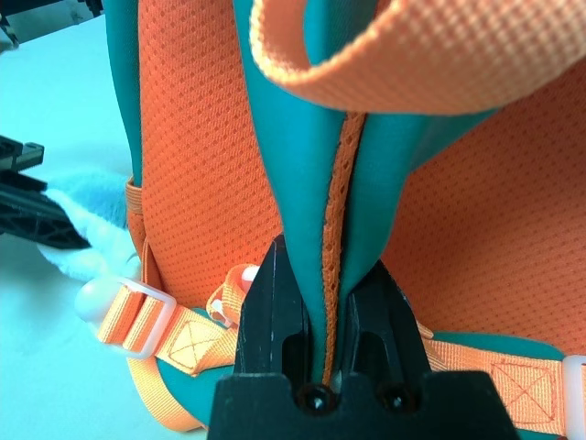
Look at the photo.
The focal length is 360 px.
- distance camera the teal padded strap at (x=311, y=182)
Use mm. Number only.
= 69
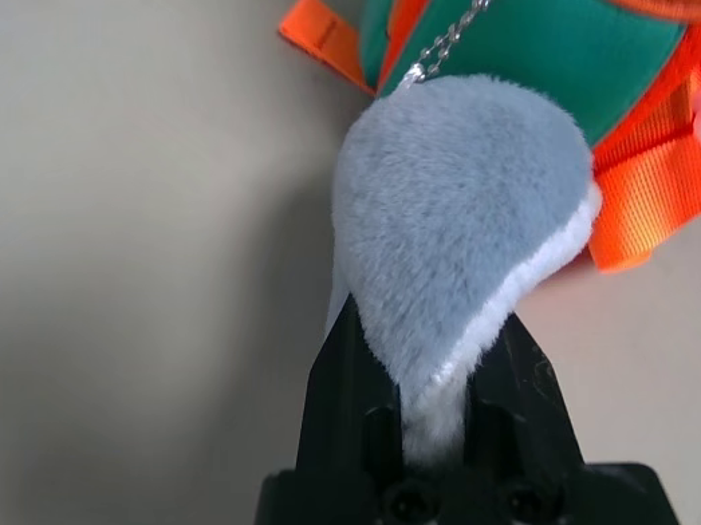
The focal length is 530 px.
- distance camera the plush fish at (x=455, y=231)
Use mm. Number only.
= 89
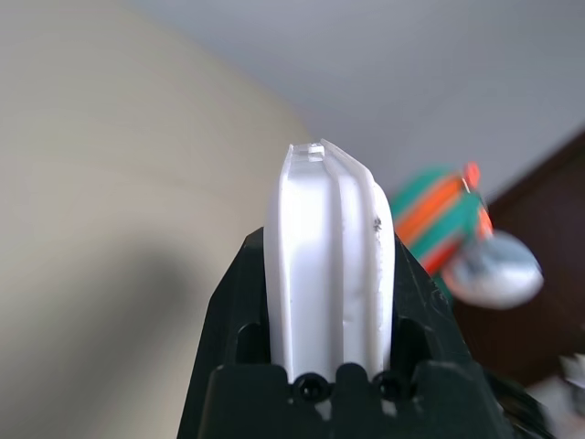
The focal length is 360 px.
- distance camera the point at (x=404, y=208)
Use mm. Number only.
= 344
